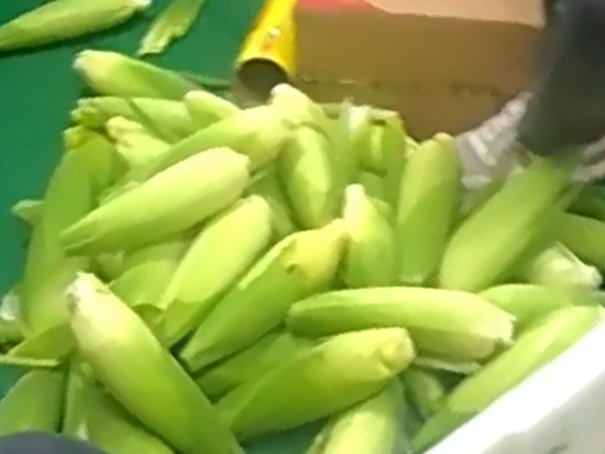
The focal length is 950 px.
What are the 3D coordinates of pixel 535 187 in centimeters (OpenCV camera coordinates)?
(24.9, -4.2, 101.3)

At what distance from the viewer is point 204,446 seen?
0.935 meters

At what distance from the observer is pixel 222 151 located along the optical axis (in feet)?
3.389

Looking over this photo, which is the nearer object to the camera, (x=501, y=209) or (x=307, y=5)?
(x=501, y=209)

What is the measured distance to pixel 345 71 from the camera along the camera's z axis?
122.9 cm

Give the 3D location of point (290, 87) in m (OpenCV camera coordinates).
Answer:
(-0.015, -0.178, 1.209)

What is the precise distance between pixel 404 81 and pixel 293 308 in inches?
15.21

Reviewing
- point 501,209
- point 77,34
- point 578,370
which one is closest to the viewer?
point 578,370

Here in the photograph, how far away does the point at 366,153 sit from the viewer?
3.825 feet

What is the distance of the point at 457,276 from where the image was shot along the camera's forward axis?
1032 millimetres

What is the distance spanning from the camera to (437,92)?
48.13 inches

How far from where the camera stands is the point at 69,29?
4.968 feet

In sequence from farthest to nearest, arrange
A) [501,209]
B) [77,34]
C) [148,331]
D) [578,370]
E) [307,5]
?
[77,34] → [307,5] → [501,209] → [148,331] → [578,370]

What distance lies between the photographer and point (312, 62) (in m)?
1.235

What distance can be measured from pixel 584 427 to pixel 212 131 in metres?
0.598

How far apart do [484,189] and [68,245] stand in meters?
0.502

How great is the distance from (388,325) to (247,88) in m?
0.500

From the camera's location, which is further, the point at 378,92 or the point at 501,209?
the point at 378,92

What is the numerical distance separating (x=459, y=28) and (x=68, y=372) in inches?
24.34

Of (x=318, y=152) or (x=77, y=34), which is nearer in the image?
(x=318, y=152)

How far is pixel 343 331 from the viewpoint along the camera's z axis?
0.954 metres

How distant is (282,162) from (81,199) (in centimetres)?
23.7

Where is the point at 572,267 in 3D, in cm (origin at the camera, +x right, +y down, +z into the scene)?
(29.7, 4.4, 103.7)
